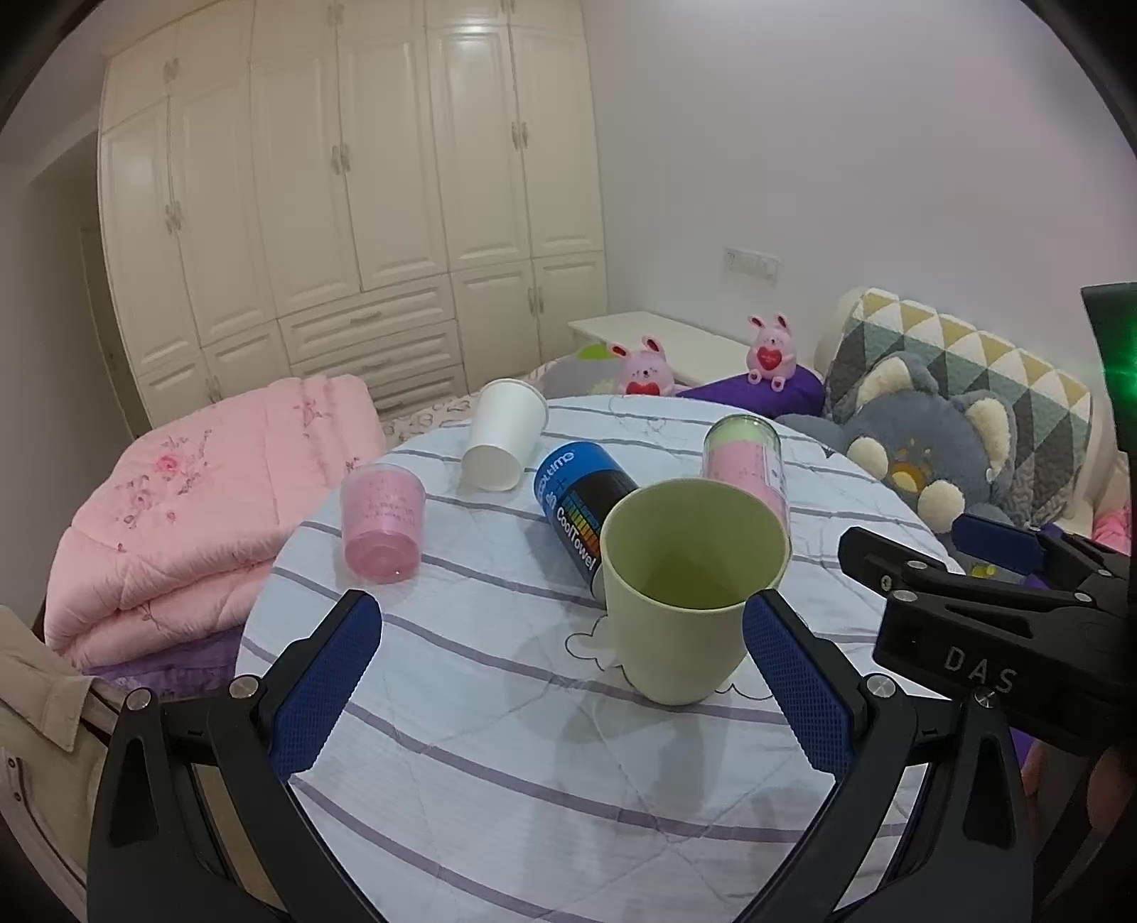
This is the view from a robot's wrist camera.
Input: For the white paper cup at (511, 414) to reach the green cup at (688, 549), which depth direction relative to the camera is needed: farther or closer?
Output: closer
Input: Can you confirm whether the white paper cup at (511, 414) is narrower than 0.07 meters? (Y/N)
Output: Y
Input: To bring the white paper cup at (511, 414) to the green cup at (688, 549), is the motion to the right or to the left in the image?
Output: right
